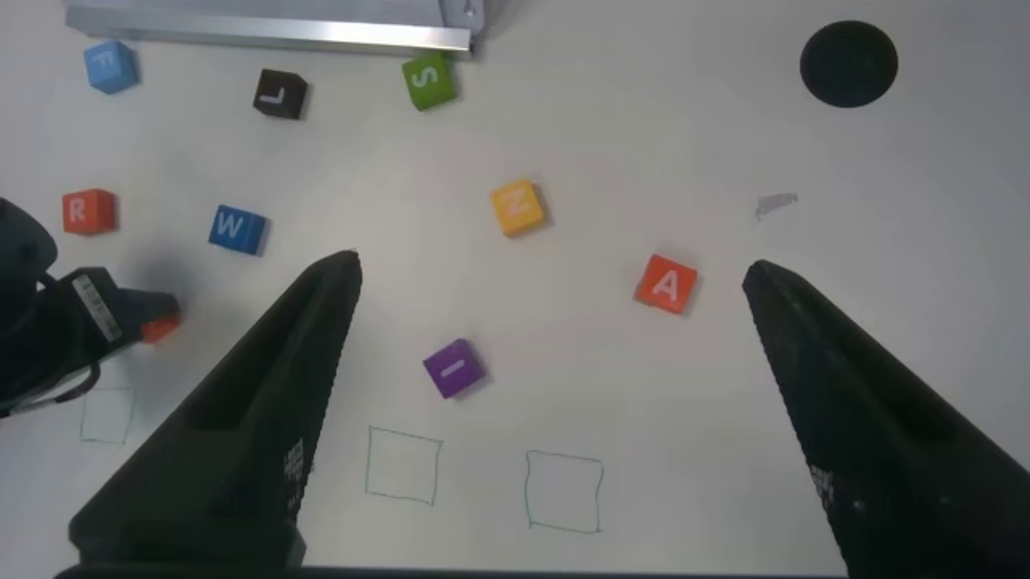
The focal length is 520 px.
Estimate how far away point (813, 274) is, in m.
0.333
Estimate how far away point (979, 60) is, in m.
0.330
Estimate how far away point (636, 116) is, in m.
0.356
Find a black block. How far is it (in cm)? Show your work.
Position in the image: (280, 94)
Opposite edges: (275, 115), (285, 73)
Size in the image = sqrt((285 - 275)**2 + (115 - 73)**2) = 43 px
True size ~ 3.1 cm
Depth = focal length * true size / size in the image = 520 * 3.1 / 43 = 37.5 cm
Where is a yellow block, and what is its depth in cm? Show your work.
Position in the image: (517, 203)
Opposite edges: (509, 186), (526, 229)
Size in the image = sqrt((526 - 509)**2 + (229 - 186)**2) = 46 px
True size ~ 3.1 cm
Depth = focal length * true size / size in the image = 520 * 3.1 / 46 = 35.0 cm
